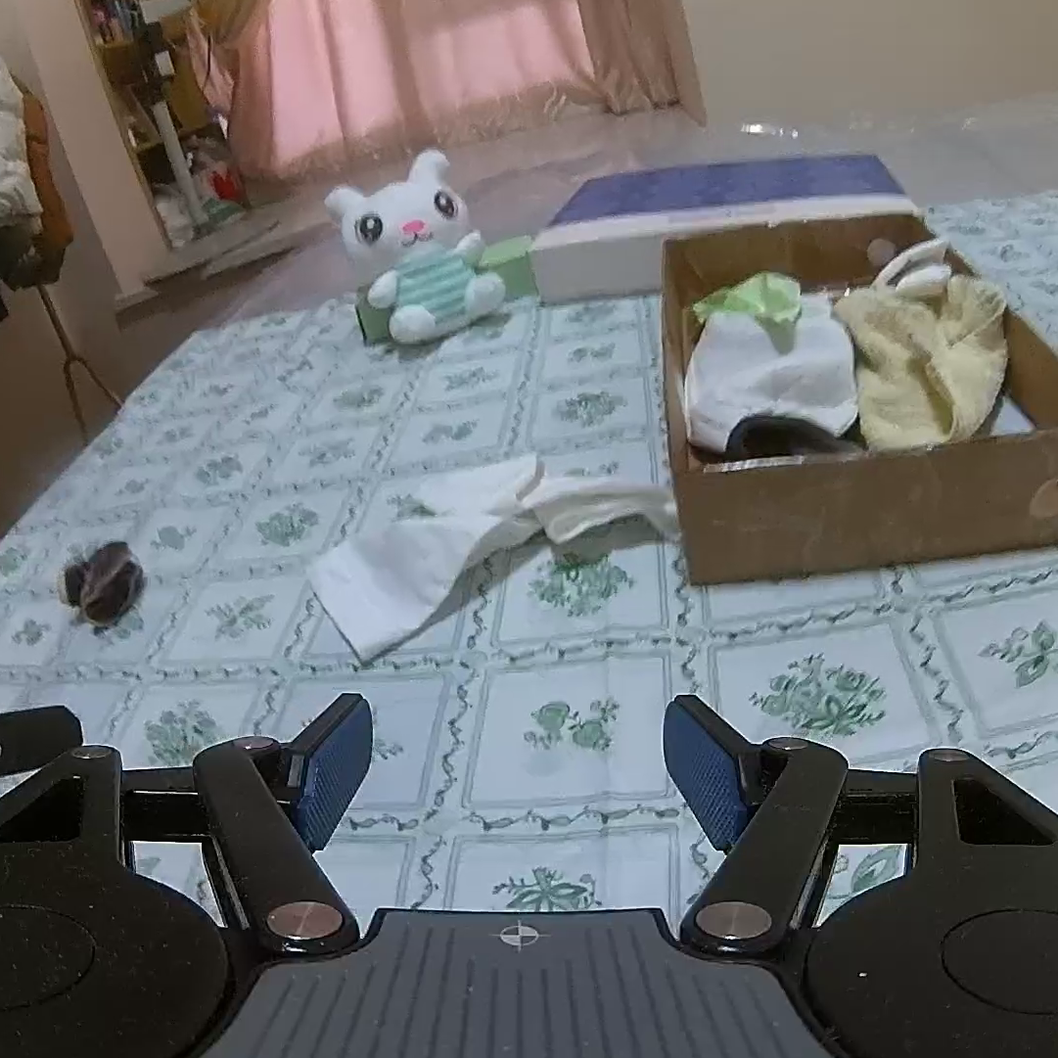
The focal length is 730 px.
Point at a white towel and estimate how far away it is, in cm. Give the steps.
Position in the image: (381, 588)
Endpoints: (320, 601), (617, 480)
Apparent span = sqrt((617 - 320)^2 + (601 - 480)^2) = 321 px
Actual span: about 17.2 cm
Depth = focal length * actual span / apparent span = 730 * 17.2 / 321 = 39.1 cm
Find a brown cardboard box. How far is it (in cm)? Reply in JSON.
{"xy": [789, 517], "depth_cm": 30.5}
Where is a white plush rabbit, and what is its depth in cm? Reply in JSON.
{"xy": [408, 234], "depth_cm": 61.6}
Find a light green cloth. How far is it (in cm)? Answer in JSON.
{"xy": [772, 292], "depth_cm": 48.9}
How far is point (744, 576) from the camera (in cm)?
32.9
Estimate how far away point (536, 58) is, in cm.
182.1
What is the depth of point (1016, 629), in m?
0.257
